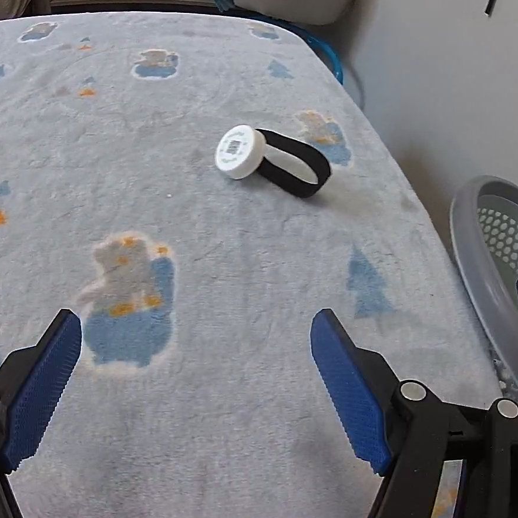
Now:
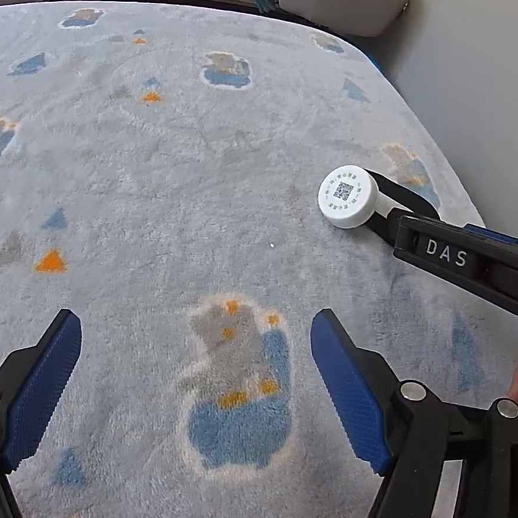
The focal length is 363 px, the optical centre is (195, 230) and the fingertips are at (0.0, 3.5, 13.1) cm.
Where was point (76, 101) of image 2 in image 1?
[25, 102]
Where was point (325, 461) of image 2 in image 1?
[202, 366]
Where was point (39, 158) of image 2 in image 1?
out of view
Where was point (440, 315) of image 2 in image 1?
[336, 249]
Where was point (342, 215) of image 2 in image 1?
[231, 167]
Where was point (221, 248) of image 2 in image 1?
[126, 199]
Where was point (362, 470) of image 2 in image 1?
[240, 378]
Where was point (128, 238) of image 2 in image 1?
[53, 197]
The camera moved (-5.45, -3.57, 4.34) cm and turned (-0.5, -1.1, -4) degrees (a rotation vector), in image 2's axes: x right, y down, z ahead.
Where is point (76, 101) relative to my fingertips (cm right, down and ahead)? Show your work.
In image 1: (25, 102)
Lens distortion: too large to triangulate
Depth by eye ≈ 27.1 cm
Right of the camera ≈ -9.7 cm
Down from the camera ≈ -10.5 cm
From the fingertips = (right, down, depth) - fingertips = (-9.7, -10.5, 27.1) - (0.0, 3.5, 13.1) = (-9.7, -14.0, 14.0) cm
Would the fingertips close on that exact spot? no
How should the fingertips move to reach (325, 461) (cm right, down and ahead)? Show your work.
In image 1: (202, 366)
Lens distortion: too large to triangulate
Depth by eye ≈ 12.8 cm
Right of the camera ≈ 5.7 cm
Down from the camera ≈ 10.1 cm
From the fingertips = (right, down, depth) - fingertips = (5.7, 10.1, 12.8) - (0.0, 3.5, 13.1) = (5.7, 6.6, -0.3) cm
Would the fingertips close on that exact spot? no
